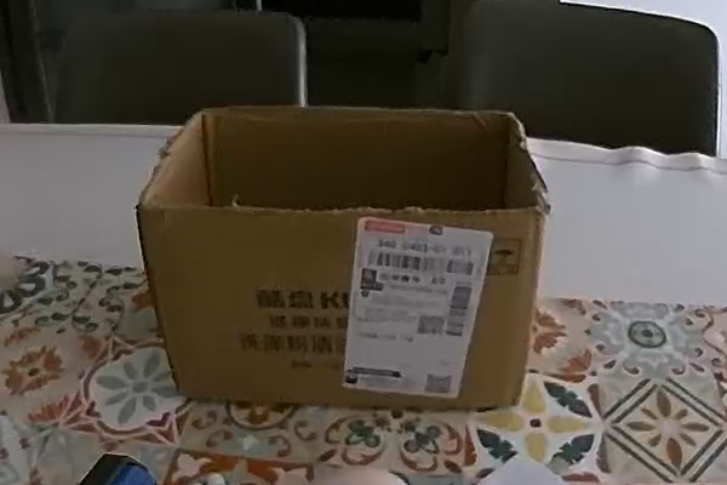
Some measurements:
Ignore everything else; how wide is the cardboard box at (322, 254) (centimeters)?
23.3 centimeters
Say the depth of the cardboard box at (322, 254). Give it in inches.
It's about 16.6 inches away.
